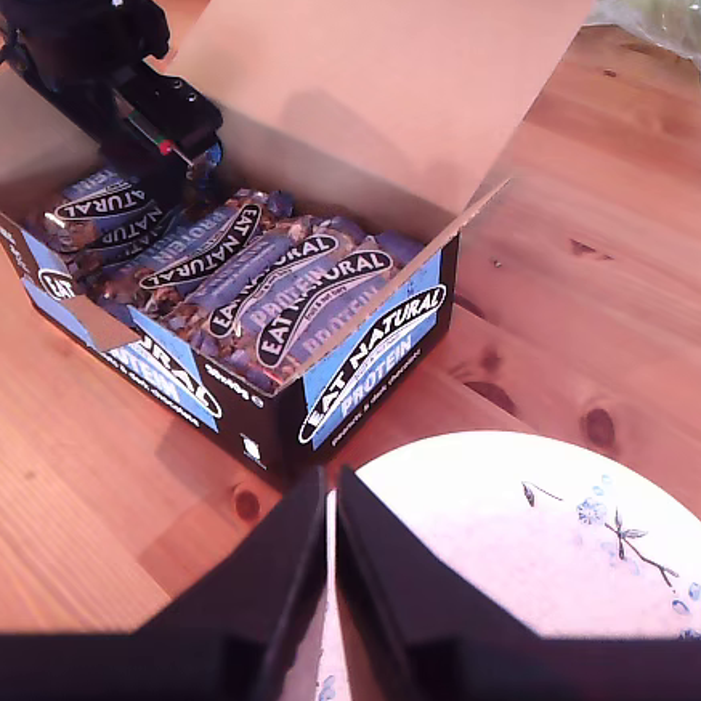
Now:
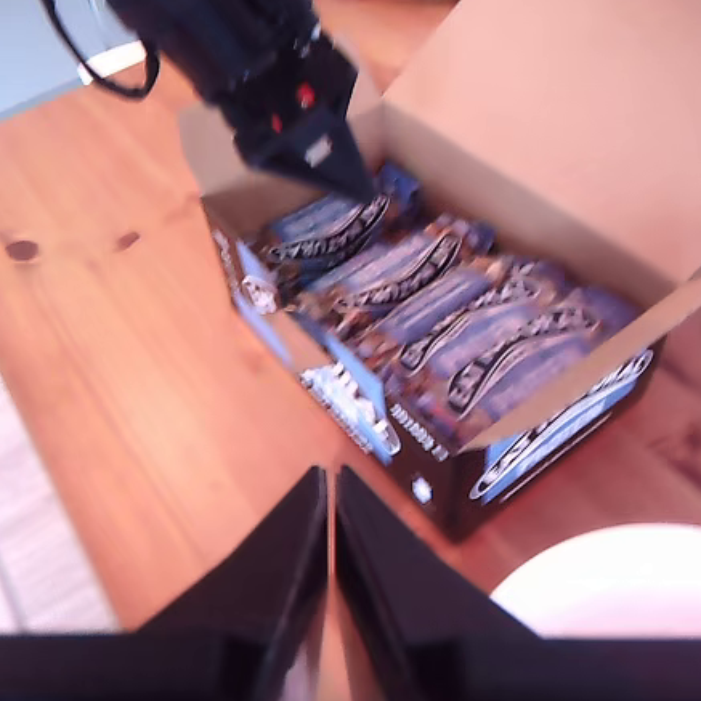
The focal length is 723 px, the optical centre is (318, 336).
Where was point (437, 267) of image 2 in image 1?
[240, 236]
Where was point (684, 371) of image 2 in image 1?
[476, 304]
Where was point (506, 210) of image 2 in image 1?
[300, 170]
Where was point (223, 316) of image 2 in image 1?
[26, 308]
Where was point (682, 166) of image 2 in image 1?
[446, 108]
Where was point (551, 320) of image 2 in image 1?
[348, 265]
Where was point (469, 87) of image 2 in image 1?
[252, 54]
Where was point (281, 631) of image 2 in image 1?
on the gripper
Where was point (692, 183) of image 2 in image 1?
[455, 123]
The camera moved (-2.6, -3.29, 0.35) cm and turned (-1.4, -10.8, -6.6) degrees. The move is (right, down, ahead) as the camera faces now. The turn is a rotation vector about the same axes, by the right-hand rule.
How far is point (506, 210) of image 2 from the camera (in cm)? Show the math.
In image 1: (300, 170)
Lens distortion: small
Without the rotation = (300, 170) rotated by (1.4, 10.8, 6.6) degrees = (458, 155)
Shift in y = 155 - 210 = -55 px
Pixels from centre = 155 - 336 = -181 px
Depth = (focal length * move down - pixels from centre * move ahead) / shift = (723 * (-3.29) - (-181) * 0.35) / (-55) = (-2378.67 - (-63.35)) / (-55) = -2315.32 / (-55) = 42.1 cm
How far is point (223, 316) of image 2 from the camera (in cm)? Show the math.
In image 1: (26, 308)
Lens distortion: small
Without the rotation = (26, 308) rotated by (1.4, 10.8, 6.6) degrees = (180, 268)
Shift in y = 268 - 316 = -48 px
Pixels from centre = 268 - 336 = -68 px
Depth = (focal length * move down - pixels from centre * move ahead) / shift = (723 * (-3.29) - (-68) * 0.35) / (-48) = (-2378.67 - (-23.8)) / (-48) = -2354.87 / (-48) = 49.1 cm
